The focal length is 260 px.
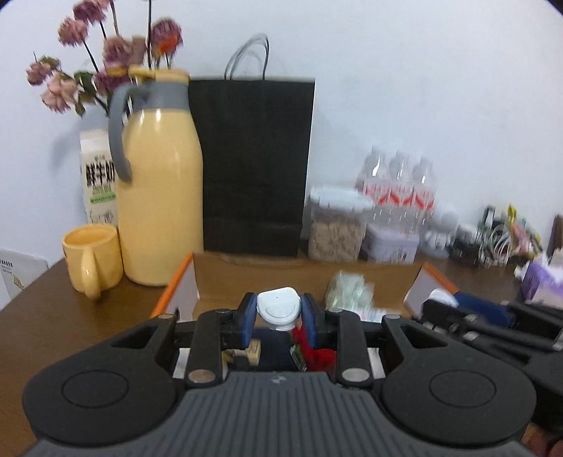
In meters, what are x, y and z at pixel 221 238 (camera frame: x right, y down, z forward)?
(-0.112, 0.007, 0.497)

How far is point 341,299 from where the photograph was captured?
29.6 cm

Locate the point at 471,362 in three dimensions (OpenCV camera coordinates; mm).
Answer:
(54, 36, 53)

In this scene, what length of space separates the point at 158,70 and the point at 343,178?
43.8 centimetres

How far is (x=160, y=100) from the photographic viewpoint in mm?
297

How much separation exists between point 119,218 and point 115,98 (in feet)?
0.574

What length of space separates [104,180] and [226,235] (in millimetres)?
259

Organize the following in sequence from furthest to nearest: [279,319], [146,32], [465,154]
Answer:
[465,154] → [146,32] → [279,319]

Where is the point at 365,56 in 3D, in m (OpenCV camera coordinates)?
(0.194, -0.403, 0.472)

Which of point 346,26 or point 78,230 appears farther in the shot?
point 346,26

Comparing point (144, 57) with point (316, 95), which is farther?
point (316, 95)

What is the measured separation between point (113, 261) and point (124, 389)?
0.356 metres

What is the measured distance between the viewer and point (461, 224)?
0.617 m

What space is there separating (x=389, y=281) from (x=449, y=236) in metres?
0.373

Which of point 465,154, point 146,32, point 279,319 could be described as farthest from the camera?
point 465,154

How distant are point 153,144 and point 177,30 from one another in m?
0.207

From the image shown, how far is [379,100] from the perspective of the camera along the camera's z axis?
1.669 ft

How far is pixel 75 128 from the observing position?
50.0cm

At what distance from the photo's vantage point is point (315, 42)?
0.461 m

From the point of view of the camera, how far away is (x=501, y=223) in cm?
55.4

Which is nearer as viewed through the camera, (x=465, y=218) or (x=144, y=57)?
(x=144, y=57)

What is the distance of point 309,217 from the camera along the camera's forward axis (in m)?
0.530

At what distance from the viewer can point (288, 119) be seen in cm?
42.0
